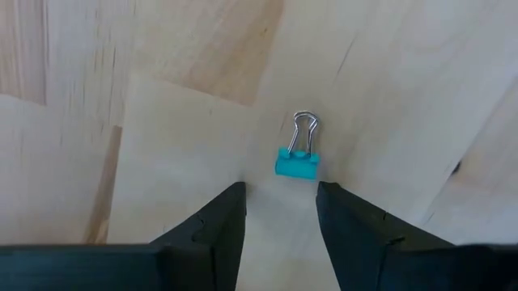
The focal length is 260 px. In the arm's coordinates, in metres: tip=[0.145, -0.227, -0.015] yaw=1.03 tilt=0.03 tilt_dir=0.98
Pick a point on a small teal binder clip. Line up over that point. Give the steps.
Small teal binder clip: pixel (297, 156)
Spot straight below the gripper: (285, 193)
Gap right in the picture: about 0.004 m
Gap up in the picture: about 0.019 m
Picture right, in the arm's axes = (cos(yaw), sin(yaw)) = (cos(1.03), sin(1.03)) = (0.515, 0.857)
Picture up, in the arm's axes = (-sin(yaw), cos(yaw)) = (-0.857, 0.515)
Move = gap right * picture right + gap up * picture up = 0.004 * (0.515, 0.857) + 0.019 * (-0.857, 0.515) = (-0.014, 0.013) m
New position = tip + move = (0.145, -0.227) + (-0.014, 0.013) = (0.131, -0.214) m
Distance to move = sqrt((-0.014)^2 + 0.013^2) = 0.019 m
Already lined up (within 0.02 m)? 0.019 < 0.02, so yes
